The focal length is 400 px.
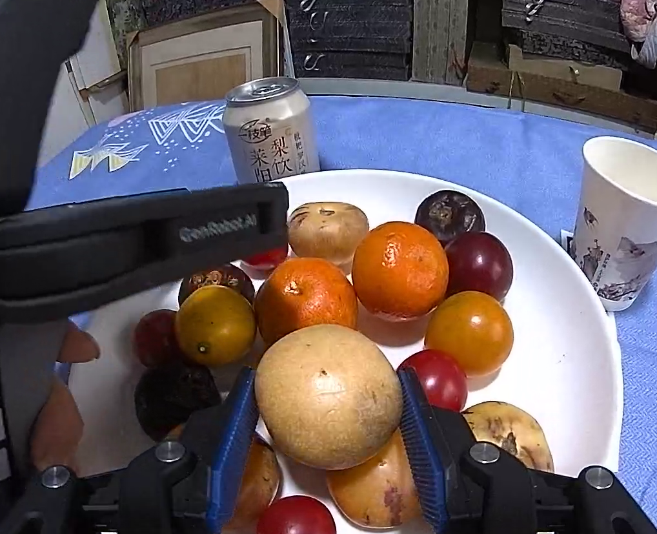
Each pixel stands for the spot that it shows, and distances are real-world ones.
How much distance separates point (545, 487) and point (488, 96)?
118.1cm

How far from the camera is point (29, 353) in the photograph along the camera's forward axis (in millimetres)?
69

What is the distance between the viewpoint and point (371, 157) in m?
0.329

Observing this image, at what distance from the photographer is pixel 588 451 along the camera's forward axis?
0.374 ft

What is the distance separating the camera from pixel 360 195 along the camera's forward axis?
253mm

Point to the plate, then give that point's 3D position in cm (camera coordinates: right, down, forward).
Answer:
(552,353), at (10.6, 4.0, 16.3)

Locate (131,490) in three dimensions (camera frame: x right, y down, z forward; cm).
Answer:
(-3.7, 4.2, 6.0)

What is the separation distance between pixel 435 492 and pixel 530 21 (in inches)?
46.11

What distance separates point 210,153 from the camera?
0.382 m

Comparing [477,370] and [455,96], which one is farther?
[455,96]

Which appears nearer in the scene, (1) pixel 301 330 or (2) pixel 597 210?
(1) pixel 301 330

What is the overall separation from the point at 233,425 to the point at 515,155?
0.322 meters

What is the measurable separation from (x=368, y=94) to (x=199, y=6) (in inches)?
28.03

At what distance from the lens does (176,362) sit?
163 mm

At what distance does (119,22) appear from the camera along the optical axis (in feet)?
3.826

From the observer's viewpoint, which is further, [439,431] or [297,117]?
[297,117]

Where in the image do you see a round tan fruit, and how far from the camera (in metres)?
(330,398), 0.100 metres

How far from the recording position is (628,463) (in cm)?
12.6

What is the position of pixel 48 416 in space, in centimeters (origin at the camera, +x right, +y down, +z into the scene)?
(-8.2, 4.3, 8.9)
